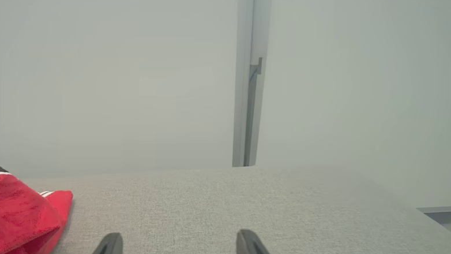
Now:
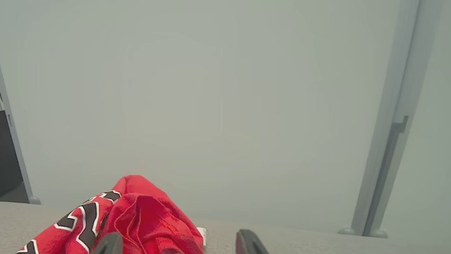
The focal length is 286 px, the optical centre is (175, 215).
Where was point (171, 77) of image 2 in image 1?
[32, 30]
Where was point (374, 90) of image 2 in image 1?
[230, 35]
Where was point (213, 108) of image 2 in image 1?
[85, 63]
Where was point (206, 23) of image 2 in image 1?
out of view
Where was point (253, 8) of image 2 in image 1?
out of view
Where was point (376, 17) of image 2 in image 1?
out of view
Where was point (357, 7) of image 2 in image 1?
out of view
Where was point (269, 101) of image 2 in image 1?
[139, 51]
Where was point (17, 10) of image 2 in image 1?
out of view
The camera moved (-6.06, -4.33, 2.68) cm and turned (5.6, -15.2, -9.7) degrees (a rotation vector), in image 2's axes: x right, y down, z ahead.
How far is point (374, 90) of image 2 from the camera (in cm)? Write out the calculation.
Same point in image 1: (230, 35)
Lens distortion: too large to triangulate
Estimated depth ≈ 57.2 cm
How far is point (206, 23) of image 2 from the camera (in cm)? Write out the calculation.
Same point in image 1: out of view, so can't triangulate
Estimated depth ≈ 61.3 cm
